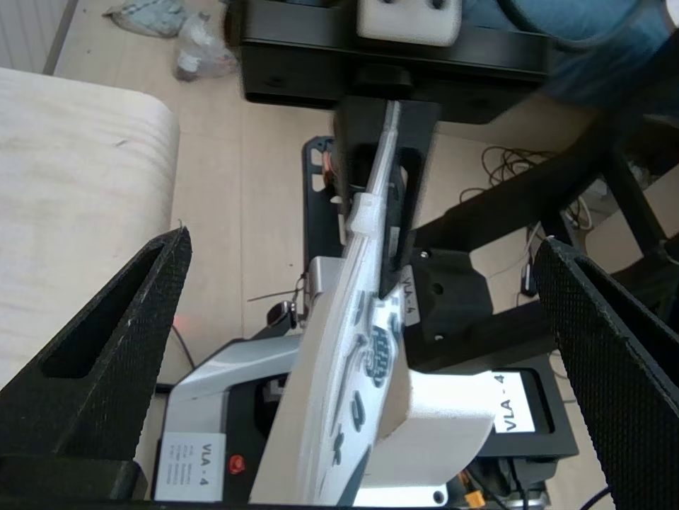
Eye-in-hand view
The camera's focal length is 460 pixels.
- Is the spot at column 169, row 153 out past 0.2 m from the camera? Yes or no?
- yes
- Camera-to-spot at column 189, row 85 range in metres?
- 1.54 m
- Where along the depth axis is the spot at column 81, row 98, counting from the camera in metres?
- 0.40 m
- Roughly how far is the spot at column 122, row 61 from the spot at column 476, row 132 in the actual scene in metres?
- 1.29 m
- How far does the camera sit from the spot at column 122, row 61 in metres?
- 1.49 m
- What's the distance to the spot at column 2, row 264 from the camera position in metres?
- 0.30 m
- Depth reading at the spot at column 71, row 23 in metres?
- 1.49 m
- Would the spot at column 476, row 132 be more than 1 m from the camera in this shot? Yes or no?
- yes
